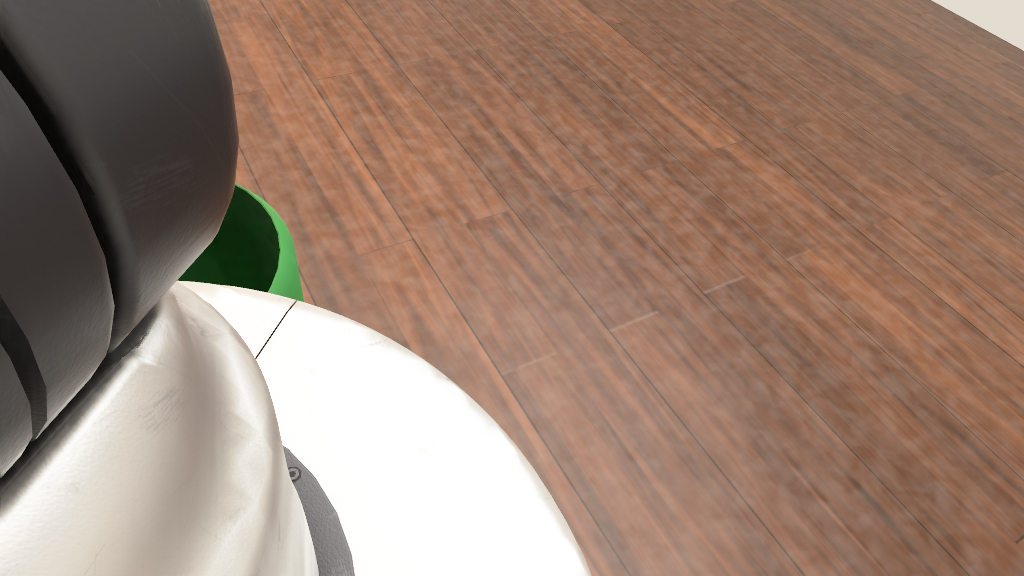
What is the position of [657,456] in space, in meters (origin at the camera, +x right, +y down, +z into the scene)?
(0.285, 0.330, 1.354)

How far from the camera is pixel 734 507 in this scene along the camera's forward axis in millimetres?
1298

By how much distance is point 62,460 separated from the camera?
100mm

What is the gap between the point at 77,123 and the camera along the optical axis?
73mm

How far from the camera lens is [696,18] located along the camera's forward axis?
8.733 ft

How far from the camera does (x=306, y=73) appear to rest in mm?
2129

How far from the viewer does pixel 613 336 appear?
154.8 cm

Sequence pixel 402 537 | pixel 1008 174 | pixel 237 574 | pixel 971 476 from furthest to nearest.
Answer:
pixel 1008 174 > pixel 971 476 > pixel 402 537 > pixel 237 574

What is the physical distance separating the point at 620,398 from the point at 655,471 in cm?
17.0

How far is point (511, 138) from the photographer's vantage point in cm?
201.2

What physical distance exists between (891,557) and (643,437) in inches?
19.14

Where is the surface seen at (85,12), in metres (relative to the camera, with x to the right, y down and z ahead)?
(-0.045, -0.029, 0.073)

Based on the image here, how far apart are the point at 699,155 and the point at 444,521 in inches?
77.63

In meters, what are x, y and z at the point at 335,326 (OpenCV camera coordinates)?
(-0.070, 0.015, 0.276)

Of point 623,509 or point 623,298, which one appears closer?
point 623,509

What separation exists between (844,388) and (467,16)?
177.3cm

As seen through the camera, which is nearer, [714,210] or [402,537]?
[402,537]

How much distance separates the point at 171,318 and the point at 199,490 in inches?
1.21

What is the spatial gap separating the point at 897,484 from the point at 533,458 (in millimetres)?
725

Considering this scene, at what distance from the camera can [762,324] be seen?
63.77 inches

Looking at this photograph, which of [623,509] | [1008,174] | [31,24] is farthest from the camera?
[1008,174]

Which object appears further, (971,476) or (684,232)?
(684,232)

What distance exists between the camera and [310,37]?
2.274 m
